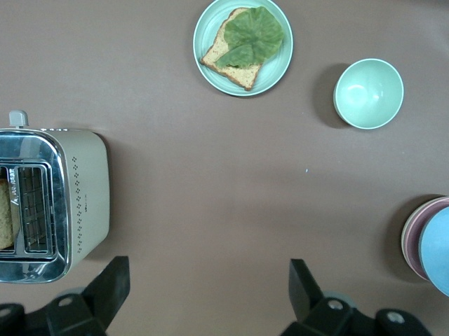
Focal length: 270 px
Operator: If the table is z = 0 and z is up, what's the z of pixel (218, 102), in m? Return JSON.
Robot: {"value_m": 0.000}
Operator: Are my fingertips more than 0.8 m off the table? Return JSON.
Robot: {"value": false}
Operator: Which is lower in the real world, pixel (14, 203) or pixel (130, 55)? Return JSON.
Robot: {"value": "pixel (130, 55)"}
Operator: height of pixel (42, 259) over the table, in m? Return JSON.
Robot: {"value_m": 0.162}
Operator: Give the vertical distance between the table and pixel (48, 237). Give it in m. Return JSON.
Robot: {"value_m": 0.166}
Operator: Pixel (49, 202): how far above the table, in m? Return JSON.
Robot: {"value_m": 0.172}
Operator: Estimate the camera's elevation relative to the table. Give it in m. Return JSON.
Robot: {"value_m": 0.591}
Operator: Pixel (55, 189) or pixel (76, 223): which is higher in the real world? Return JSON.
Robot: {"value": "pixel (55, 189)"}
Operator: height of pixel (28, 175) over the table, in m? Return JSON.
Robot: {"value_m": 0.158}
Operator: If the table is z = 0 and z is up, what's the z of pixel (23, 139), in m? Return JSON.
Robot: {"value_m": 0.174}
